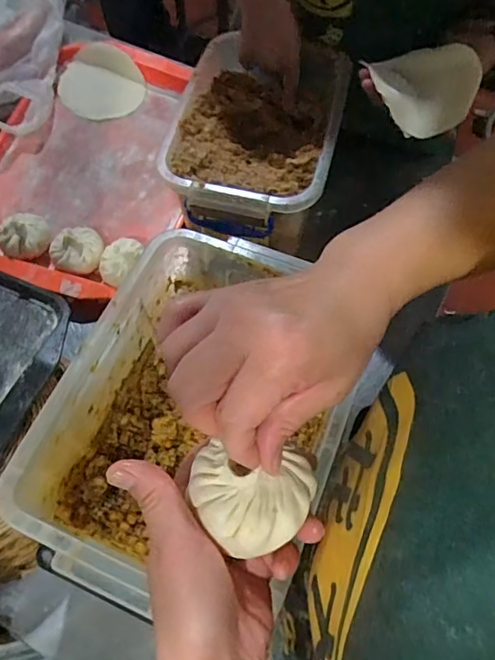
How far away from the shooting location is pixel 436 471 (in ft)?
0.692

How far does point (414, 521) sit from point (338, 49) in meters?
0.609

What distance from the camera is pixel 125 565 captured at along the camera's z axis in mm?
367

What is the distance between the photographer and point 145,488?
0.261 metres

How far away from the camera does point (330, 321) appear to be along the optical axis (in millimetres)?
255

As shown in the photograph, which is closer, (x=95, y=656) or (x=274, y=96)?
(x=95, y=656)

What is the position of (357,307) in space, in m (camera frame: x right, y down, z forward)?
(0.058, -0.012, 0.275)

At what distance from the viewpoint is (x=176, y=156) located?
1.840 feet

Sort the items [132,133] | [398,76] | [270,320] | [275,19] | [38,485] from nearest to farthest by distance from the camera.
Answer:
[270,320] < [38,485] < [398,76] < [275,19] < [132,133]

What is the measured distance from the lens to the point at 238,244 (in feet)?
1.610

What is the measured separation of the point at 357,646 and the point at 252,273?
33.7 centimetres

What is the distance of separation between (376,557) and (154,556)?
0.104m

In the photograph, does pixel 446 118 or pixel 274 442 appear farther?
pixel 446 118

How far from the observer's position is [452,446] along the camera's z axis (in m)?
0.211

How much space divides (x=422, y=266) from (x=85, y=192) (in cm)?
53.7

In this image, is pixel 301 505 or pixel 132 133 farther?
pixel 132 133

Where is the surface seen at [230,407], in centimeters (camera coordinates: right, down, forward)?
(-0.8, 3.7, 24.4)

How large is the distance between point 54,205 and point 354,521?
0.599 metres

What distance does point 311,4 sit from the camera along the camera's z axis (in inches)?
23.66

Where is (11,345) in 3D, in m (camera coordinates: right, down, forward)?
(-0.226, 0.015, 0.493)

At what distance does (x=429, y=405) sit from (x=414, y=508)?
0.156ft

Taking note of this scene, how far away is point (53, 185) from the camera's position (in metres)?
0.701

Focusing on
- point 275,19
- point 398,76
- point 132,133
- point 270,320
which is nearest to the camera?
point 270,320
